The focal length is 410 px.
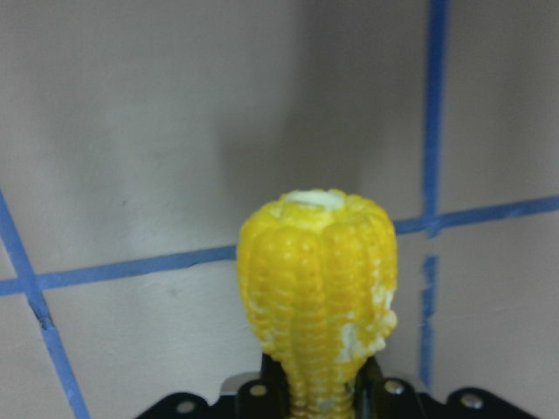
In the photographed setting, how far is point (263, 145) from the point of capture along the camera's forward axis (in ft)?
0.788

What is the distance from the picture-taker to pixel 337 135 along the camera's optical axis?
23.9 centimetres

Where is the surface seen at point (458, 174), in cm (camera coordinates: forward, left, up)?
(25.0, -10.5, 2.1)

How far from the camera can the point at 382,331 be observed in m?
0.150

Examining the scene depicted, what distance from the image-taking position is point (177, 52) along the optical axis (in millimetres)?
219

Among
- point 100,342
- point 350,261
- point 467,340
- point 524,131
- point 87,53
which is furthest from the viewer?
point 467,340

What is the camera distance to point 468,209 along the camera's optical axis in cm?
25.9

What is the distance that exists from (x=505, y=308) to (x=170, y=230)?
0.237 m

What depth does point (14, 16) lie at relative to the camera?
0.206m

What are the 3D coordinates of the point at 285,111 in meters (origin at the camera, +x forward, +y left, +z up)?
(0.234, 0.001, 0.055)

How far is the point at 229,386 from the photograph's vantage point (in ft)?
0.434

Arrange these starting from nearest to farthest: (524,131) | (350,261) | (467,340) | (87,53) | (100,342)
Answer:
(350,261), (87,53), (524,131), (100,342), (467,340)

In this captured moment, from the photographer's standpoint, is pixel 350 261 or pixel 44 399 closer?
pixel 350 261

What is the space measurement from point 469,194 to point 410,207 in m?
0.037

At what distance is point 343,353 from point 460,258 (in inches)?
6.08

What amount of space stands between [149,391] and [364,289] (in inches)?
8.67

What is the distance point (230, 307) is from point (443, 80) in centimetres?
19.2

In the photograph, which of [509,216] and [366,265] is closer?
[366,265]

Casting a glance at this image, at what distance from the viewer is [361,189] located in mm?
252

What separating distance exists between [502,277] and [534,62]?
139mm

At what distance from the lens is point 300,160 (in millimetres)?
244

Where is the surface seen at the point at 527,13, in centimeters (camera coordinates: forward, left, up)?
(22.1, -13.1, 10.6)

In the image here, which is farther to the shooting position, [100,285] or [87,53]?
[100,285]
